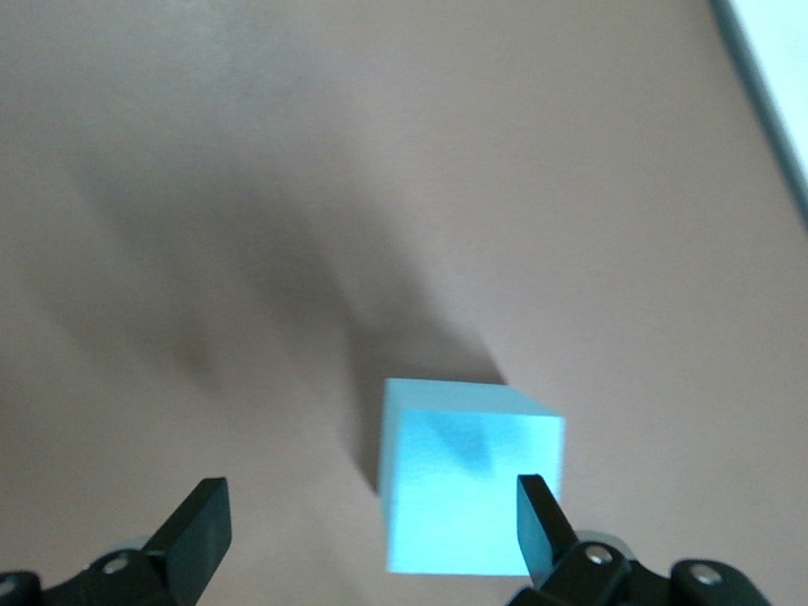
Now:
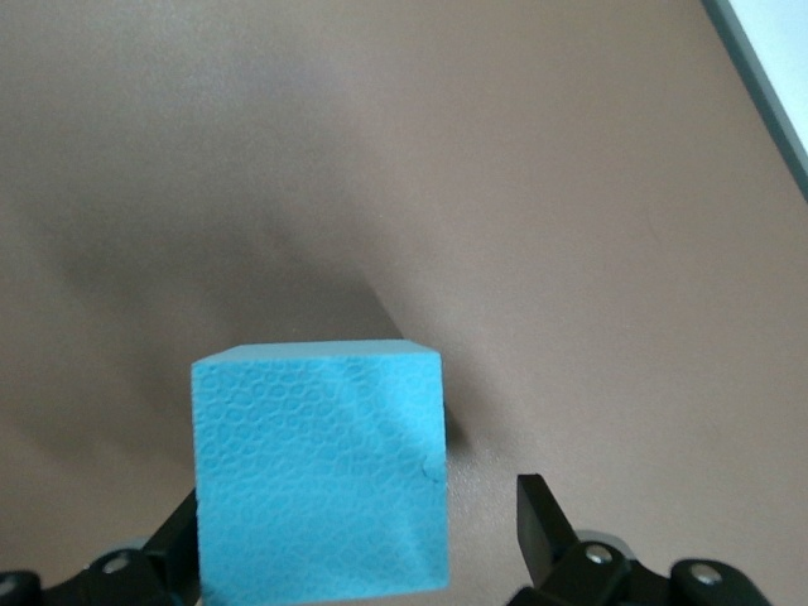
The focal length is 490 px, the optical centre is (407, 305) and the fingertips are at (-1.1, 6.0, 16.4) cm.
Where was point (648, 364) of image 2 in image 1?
[691, 410]
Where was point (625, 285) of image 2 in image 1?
[679, 347]
